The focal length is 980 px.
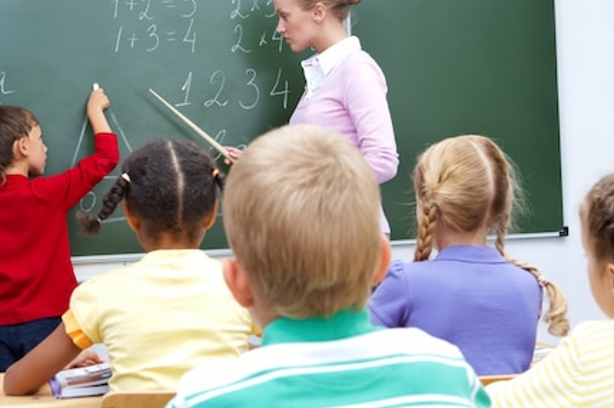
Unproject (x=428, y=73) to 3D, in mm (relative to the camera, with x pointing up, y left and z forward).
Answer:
(534, -499, 4051)

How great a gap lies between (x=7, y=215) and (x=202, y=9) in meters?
1.08

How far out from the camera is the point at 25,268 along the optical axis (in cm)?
348

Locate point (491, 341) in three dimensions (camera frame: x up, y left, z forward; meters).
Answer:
(-0.30, -0.41, 2.16)

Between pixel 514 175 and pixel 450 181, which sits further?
pixel 514 175

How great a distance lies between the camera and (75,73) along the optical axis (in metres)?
3.64

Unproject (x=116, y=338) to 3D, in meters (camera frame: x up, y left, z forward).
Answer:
(-0.29, 0.42, 2.12)

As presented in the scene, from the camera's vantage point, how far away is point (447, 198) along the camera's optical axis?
229 centimetres

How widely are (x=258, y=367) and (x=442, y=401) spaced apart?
207 mm

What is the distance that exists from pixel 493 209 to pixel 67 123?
188 centimetres

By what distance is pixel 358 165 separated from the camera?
1.12 meters

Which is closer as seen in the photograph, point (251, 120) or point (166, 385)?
point (166, 385)

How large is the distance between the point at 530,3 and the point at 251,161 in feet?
10.9

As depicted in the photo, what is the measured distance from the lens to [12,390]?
2297 mm

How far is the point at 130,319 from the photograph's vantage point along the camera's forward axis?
2106 mm

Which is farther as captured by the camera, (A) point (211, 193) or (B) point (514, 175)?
(B) point (514, 175)

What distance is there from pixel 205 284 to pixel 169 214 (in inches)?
10.5

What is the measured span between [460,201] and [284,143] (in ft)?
4.02

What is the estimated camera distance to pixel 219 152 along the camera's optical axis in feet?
12.3

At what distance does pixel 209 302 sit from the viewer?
6.93 ft

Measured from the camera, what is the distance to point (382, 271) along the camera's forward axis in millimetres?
1213

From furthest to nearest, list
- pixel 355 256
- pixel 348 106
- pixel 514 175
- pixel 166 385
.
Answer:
pixel 514 175 → pixel 348 106 → pixel 166 385 → pixel 355 256

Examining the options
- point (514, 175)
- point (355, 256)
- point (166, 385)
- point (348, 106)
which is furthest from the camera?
point (514, 175)
